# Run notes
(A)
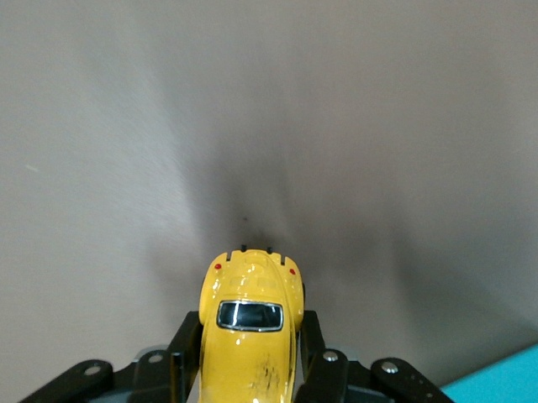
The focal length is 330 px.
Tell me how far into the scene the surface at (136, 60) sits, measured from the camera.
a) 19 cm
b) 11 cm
a)
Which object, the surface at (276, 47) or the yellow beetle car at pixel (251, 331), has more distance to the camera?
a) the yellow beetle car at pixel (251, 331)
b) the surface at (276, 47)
b)
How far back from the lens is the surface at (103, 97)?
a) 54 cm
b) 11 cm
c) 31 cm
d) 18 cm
d)
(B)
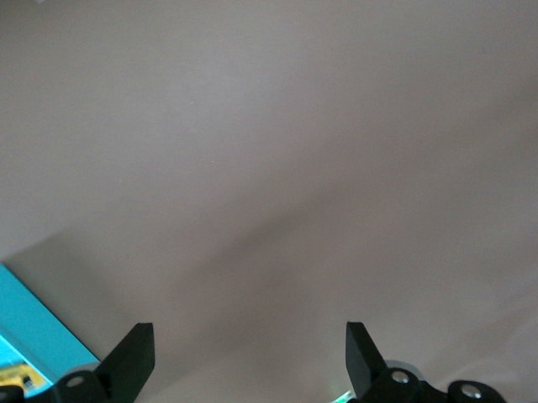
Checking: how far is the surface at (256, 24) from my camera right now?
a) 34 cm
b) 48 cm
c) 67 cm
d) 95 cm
b)
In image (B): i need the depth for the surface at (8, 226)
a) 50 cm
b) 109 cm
a)
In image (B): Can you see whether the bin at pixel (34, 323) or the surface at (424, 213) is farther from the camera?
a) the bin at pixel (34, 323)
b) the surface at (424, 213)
b)
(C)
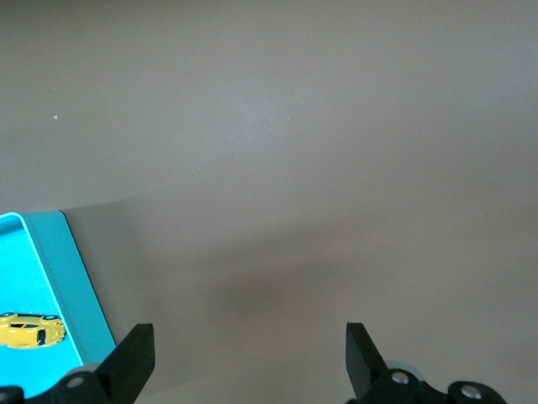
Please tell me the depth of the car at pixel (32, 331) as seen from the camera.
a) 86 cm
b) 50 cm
b)
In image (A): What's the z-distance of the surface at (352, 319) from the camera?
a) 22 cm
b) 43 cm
a)
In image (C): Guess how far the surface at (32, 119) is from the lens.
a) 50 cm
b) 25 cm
a)
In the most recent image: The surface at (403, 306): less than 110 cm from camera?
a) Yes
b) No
a)
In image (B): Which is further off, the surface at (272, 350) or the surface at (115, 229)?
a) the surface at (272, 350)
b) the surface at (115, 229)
a)
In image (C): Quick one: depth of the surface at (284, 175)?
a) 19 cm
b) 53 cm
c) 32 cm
b)
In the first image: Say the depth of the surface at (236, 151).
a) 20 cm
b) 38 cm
a)
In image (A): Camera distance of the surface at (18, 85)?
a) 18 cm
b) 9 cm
a)
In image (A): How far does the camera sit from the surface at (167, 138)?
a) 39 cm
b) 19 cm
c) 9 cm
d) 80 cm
b)
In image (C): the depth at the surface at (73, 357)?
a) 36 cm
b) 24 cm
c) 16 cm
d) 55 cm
d)
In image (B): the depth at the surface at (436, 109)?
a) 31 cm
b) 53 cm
b)
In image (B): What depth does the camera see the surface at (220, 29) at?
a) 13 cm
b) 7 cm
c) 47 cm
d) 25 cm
c)
